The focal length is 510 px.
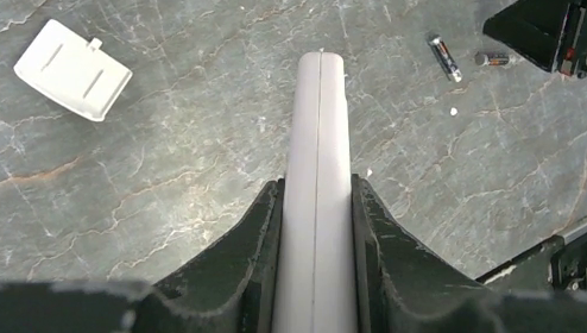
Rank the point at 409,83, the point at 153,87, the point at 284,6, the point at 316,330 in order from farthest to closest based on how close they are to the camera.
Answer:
the point at 409,83 > the point at 284,6 > the point at 153,87 > the point at 316,330

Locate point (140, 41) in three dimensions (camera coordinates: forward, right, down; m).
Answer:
(0.289, -0.086, -0.071)

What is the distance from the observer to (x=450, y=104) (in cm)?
41.3

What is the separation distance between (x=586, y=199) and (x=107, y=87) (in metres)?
0.483

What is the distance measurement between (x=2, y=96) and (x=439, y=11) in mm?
308

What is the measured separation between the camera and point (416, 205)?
404 millimetres

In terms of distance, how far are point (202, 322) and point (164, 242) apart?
0.897 feet

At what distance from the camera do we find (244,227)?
111mm

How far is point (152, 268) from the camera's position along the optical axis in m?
0.307

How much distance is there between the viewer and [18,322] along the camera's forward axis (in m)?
0.035

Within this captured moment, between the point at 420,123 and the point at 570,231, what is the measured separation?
0.242m

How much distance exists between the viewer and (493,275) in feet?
1.505

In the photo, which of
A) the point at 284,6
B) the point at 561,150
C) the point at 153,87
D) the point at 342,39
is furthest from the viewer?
the point at 561,150

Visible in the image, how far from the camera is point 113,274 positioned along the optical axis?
296mm

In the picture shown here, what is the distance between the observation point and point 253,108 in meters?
0.327

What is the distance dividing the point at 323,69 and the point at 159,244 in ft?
0.598

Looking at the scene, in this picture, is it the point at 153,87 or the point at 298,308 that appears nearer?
the point at 298,308

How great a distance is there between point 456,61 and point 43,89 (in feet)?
1.000

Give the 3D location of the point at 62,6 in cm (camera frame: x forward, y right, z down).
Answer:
(26.8, -12.0, -8.4)

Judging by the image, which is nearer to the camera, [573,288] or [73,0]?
[73,0]

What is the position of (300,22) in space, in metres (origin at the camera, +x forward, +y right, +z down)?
(0.337, 0.005, -0.097)

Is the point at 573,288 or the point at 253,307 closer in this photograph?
the point at 253,307

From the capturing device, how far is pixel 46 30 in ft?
0.865
